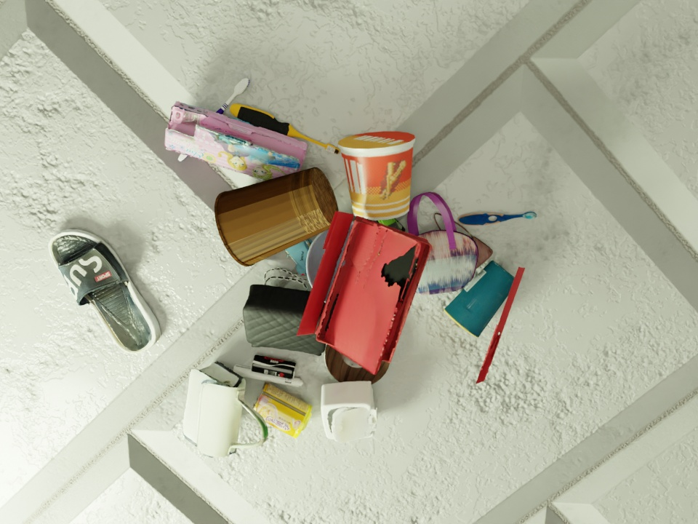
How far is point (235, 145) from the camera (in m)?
1.07
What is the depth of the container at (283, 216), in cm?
109.5
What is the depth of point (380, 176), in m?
1.04
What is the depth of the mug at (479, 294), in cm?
116.1
